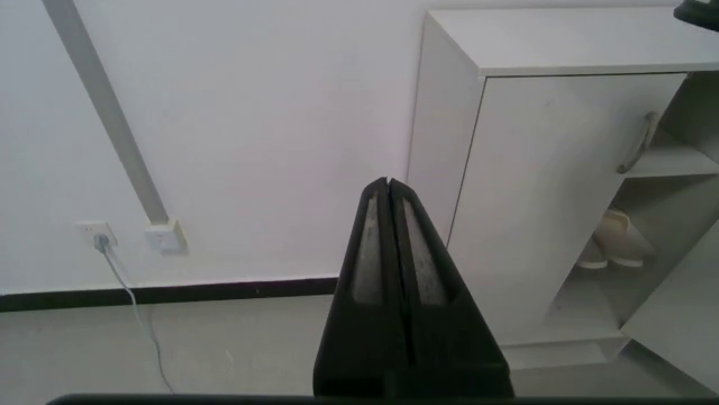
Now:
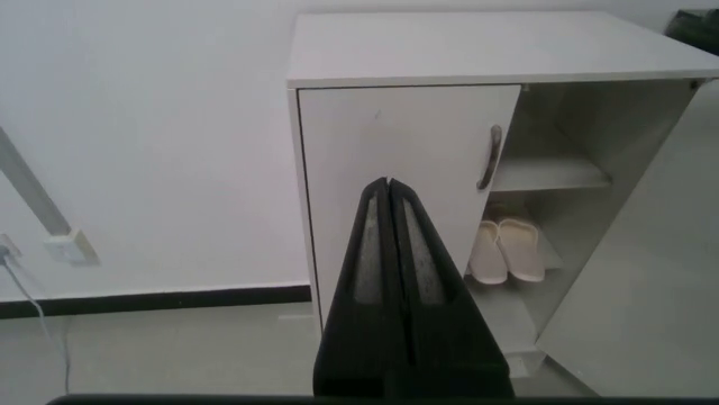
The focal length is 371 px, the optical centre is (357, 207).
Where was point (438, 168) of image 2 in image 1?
[588, 154]
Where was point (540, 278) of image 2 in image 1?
[640, 264]
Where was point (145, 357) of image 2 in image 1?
[231, 343]
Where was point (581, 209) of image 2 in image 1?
[681, 197]
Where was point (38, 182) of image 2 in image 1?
[149, 174]
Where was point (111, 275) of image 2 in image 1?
[199, 264]
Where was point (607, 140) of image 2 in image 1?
[718, 128]
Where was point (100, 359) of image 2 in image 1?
[188, 345]
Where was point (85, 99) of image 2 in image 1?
[208, 93]
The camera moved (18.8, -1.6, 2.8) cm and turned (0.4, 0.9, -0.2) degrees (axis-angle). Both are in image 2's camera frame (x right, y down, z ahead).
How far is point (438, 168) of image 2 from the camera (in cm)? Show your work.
Match in image 1: (588, 154)
Lens distortion: small
Corrected for the turn = (588, 154) rotated by (-0.4, -0.9, 0.2) degrees = (580, 158)
Shift in x = 580 - 438 = 142 px
Pixels from centre = 580 - 357 = 223 px
Depth = (focal length · move right - pixels from centre · move ahead) / shift = (371 · 18.8 - 223 · 2.8) / 142 = (6974.8 - 624.4) / 142 = 6350.4 / 142 = 44.7 cm
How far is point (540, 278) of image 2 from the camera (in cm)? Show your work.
Match in image 1: (640, 264)
Lens distortion: small
Corrected for the turn = (640, 264) rotated by (-0.4, -0.9, 0.2) degrees = (631, 267)
Shift in x = 631 - 540 = 91 px
Pixels from centre = 631 - 357 = 274 px
Depth = (focal length · move right - pixels from centre · move ahead) / shift = (371 · 18.8 - 274 · 2.8) / 91 = (6974.8 - 767.2) / 91 = 6207.6 / 91 = 68.2 cm
